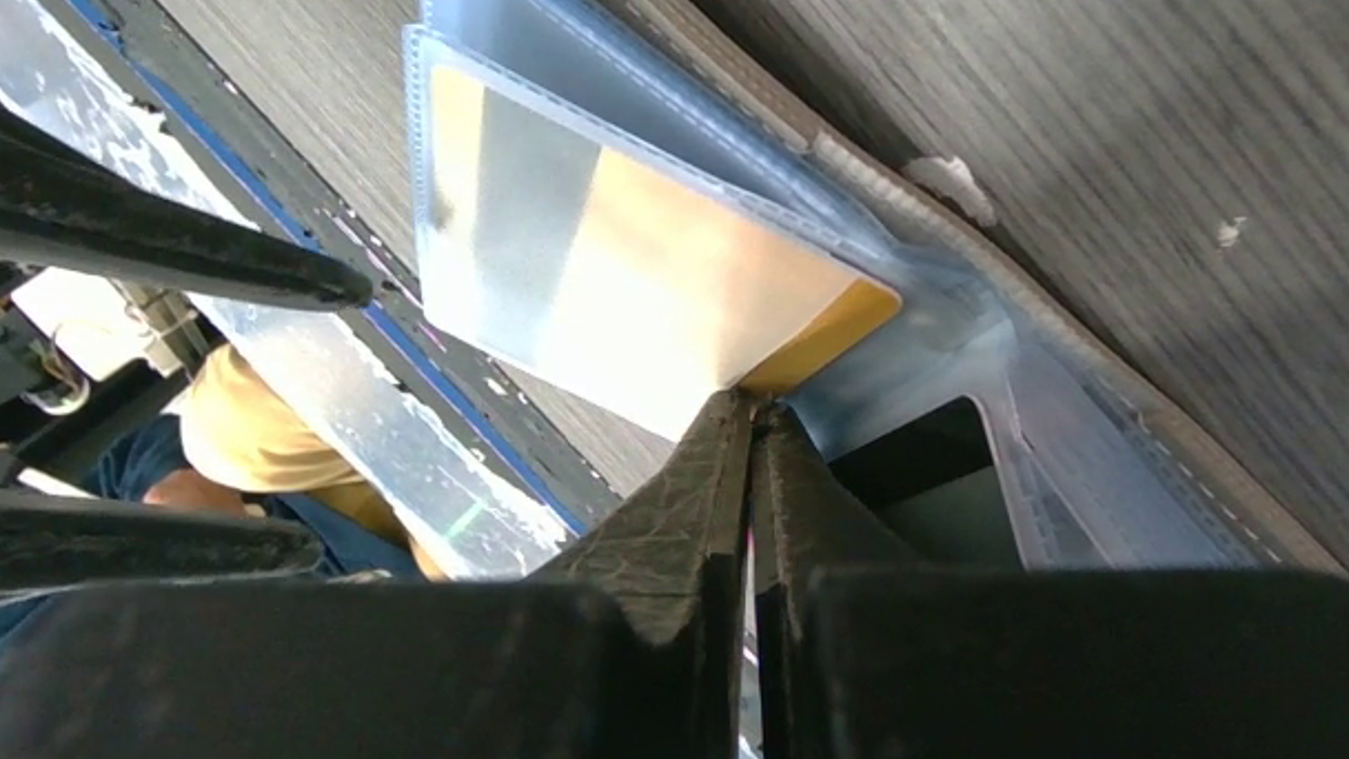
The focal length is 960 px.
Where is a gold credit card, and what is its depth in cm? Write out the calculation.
Pixel: (617, 256)
Edges: (413, 169), (818, 372)
Size in pixels = sqrt((818 - 413)^2 + (372 - 169)^2) = 453 px
Physical size ≈ 6.0 cm
Distance from the camera = focal length * physical size / size in pixels = 960 * 6.0 / 453 = 12.7 cm
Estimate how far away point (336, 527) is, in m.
1.046
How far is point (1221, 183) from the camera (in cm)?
7.5
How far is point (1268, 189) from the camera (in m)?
0.073
